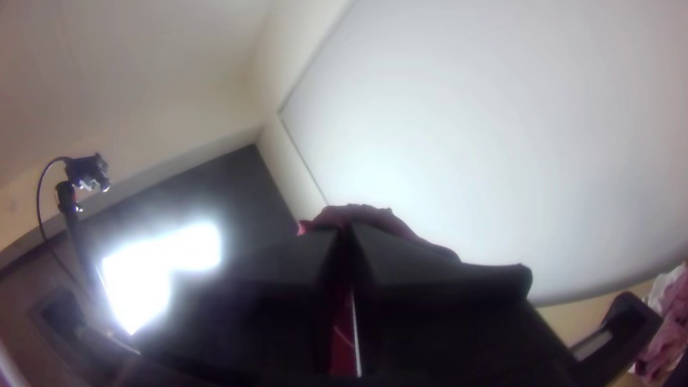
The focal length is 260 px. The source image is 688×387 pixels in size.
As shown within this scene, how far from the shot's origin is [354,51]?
857 millimetres

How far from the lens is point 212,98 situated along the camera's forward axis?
1449mm

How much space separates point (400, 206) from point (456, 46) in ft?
2.151

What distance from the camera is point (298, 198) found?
171.2 cm

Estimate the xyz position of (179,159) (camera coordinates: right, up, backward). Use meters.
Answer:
(-1.017, 0.180, -1.370)

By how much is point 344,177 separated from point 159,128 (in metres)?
1.146

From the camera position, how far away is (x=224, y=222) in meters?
1.663

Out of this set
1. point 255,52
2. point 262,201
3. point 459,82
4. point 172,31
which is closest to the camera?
point 459,82

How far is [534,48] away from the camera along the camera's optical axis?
43.3cm

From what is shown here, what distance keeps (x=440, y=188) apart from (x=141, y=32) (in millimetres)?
1432

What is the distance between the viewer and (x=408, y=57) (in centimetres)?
71.8

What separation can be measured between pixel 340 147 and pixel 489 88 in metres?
0.716

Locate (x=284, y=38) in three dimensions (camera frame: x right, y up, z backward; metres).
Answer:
(-0.294, 0.747, -1.081)

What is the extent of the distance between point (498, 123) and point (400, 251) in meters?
0.715

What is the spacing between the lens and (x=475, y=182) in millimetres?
751

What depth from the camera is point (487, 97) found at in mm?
602

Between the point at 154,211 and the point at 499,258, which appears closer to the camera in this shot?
the point at 499,258

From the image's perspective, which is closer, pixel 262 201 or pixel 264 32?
pixel 264 32

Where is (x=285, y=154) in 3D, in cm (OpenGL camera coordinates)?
(-36.4, 23.6, -158.1)

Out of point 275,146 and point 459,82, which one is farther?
point 275,146

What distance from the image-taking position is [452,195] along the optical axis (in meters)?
0.840

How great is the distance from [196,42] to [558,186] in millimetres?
1614

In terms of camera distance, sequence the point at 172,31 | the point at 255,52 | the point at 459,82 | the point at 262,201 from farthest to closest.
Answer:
the point at 262,201 > the point at 255,52 > the point at 172,31 > the point at 459,82
